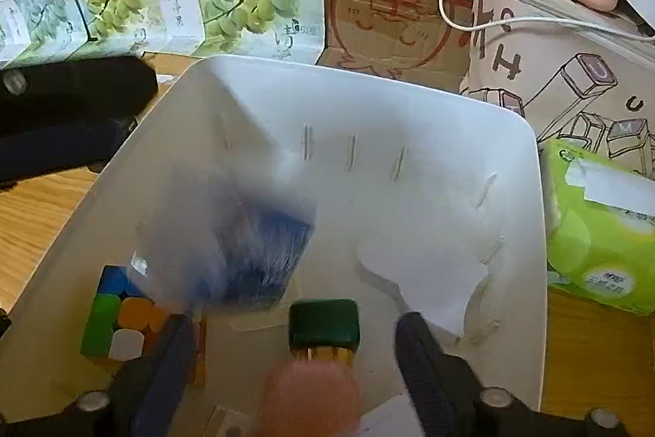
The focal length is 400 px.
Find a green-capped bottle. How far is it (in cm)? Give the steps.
Pixel: (324, 330)
Edge pixels: (288, 332), (360, 332)
Apparent size = 360 - 288 = 72 px
Physical size ~ 3.7 cm
Distance from the camera = focal length * physical size / apparent size = 400 * 3.7 / 72 = 20.6 cm
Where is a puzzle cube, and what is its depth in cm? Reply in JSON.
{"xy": [121, 326], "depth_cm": 18.1}
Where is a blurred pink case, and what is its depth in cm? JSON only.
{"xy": [300, 413], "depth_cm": 14.9}
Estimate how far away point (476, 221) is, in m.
0.28
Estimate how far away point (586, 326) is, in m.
0.22
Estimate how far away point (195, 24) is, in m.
0.43
